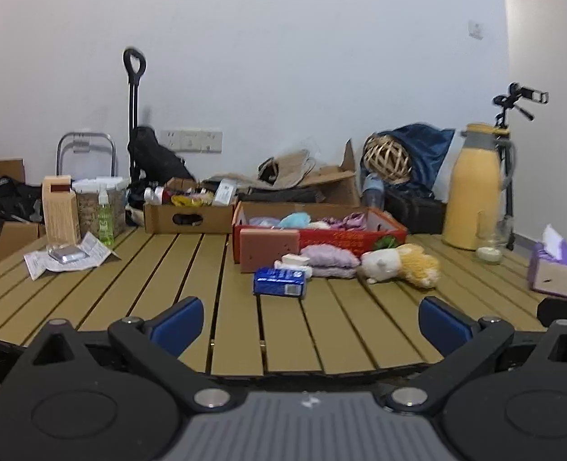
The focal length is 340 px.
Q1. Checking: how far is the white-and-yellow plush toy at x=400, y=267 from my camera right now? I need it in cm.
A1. 53.2 cm

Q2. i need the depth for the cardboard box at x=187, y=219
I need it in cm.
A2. 74.9 cm

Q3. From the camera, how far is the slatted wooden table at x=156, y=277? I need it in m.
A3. 0.522 m

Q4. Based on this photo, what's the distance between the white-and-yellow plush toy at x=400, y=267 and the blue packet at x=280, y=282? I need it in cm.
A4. 20.4 cm

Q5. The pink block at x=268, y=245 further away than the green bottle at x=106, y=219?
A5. no

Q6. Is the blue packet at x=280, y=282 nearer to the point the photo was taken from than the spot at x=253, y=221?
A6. yes

